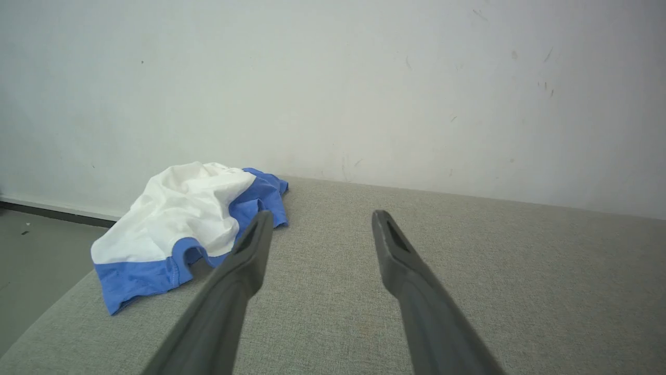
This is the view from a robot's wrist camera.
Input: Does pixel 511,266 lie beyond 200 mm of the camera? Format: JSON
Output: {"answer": true}
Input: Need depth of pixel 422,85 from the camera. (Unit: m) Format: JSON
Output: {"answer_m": 0.55}
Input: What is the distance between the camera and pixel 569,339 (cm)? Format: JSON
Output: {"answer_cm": 23}
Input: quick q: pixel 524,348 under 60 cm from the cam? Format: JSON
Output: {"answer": true}
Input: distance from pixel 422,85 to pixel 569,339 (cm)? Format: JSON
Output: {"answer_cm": 48}
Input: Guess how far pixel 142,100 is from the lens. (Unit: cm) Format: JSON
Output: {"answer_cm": 68}
